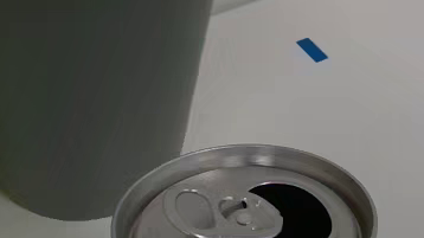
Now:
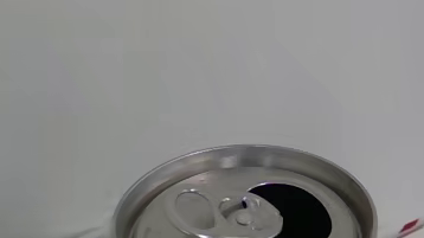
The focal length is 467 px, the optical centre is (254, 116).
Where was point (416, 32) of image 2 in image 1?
out of view
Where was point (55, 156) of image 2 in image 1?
out of view
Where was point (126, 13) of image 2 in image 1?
out of view
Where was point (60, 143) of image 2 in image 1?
out of view
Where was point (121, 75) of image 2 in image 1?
out of view
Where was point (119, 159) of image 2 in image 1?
out of view
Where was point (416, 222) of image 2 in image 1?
out of view
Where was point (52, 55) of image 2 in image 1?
out of view
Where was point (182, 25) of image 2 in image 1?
out of view
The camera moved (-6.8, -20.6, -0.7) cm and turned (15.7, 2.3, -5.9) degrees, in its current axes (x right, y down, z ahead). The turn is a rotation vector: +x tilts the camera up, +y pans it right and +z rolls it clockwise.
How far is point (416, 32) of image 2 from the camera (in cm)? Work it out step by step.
Same point in image 1: out of view, so can't triangulate
Depth ≈ 40.7 cm
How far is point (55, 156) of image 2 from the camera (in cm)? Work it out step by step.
Same point in image 1: out of view, so can't triangulate
Depth ≈ 26.6 cm
